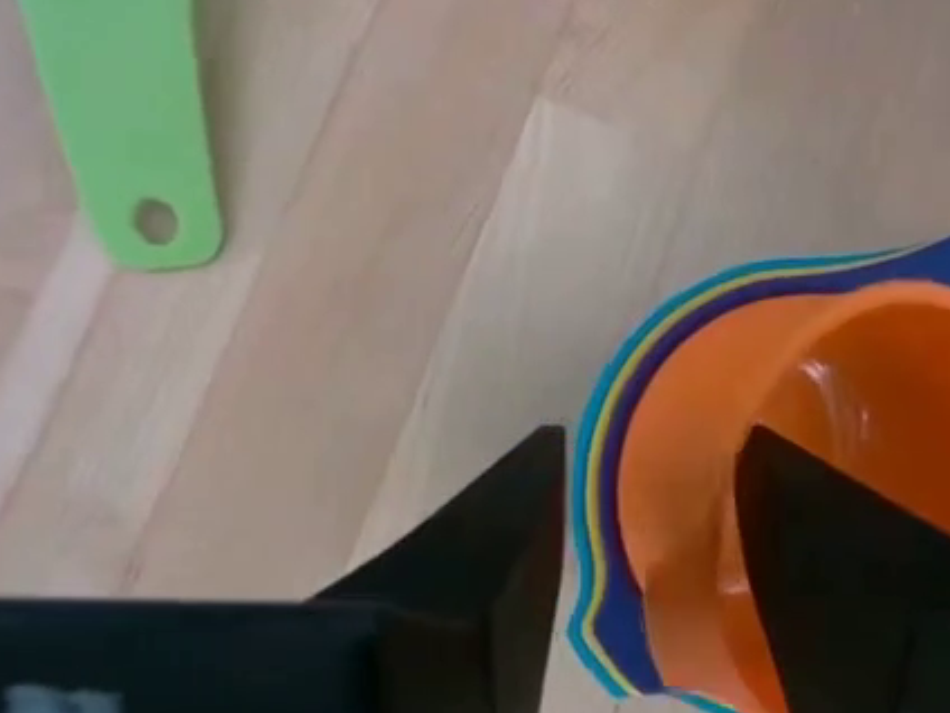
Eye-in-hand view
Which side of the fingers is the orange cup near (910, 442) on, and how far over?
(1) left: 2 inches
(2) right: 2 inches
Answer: (2) right: 2 inches
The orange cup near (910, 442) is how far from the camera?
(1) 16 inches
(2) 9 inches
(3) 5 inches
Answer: (3) 5 inches
